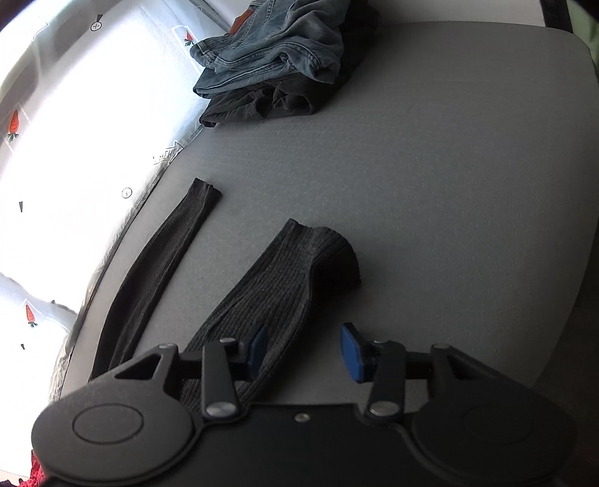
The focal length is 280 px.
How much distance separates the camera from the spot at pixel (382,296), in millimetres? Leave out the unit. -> 168
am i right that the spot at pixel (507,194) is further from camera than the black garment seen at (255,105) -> No
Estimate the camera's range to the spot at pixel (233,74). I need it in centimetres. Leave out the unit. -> 36.9
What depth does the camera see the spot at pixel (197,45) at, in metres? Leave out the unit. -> 0.383
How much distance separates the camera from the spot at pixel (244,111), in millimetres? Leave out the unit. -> 396
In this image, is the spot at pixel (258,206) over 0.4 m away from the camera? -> No
